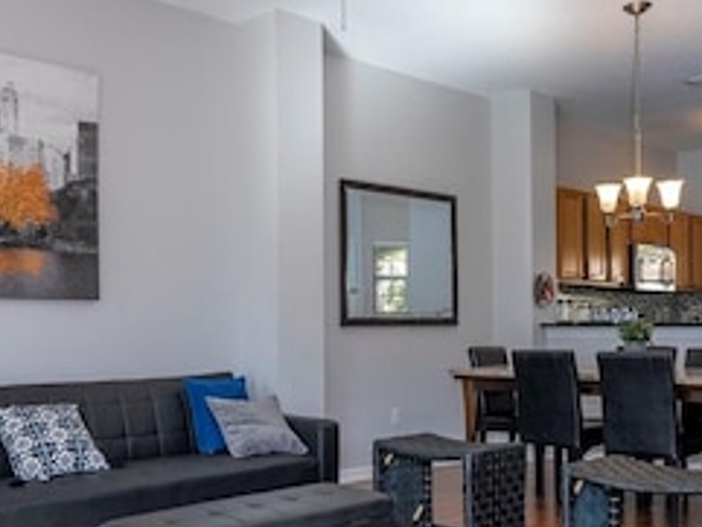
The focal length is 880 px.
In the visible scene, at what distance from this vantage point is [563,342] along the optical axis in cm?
719

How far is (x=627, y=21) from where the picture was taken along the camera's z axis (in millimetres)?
5756

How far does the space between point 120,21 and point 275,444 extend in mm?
2527

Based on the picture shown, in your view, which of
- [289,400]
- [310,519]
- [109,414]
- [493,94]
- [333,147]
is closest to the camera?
[310,519]

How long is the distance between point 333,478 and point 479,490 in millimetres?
939

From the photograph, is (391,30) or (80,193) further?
(391,30)

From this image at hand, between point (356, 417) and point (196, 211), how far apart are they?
193cm

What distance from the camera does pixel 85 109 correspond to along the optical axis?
4.76 metres

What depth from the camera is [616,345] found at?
694 centimetres

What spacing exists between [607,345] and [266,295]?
9.86 ft

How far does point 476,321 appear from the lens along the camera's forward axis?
736 centimetres

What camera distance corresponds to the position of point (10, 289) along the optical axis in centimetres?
439

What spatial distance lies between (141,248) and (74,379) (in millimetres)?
859

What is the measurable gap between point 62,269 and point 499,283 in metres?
4.06

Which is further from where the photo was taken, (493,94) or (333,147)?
(493,94)

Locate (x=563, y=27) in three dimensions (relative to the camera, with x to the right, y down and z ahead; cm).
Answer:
(133, -148, 588)

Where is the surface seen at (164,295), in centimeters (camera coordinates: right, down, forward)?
(-111, 20, 512)

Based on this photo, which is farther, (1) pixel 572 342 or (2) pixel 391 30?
(1) pixel 572 342

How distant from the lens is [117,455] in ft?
14.3

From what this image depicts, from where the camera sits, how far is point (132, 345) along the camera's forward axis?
493 centimetres

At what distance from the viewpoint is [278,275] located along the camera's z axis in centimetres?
531

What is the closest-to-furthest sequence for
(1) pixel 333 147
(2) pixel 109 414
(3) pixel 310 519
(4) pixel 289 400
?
(3) pixel 310 519 < (2) pixel 109 414 < (4) pixel 289 400 < (1) pixel 333 147

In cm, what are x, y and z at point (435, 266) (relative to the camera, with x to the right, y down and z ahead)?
(64, 4, 700)
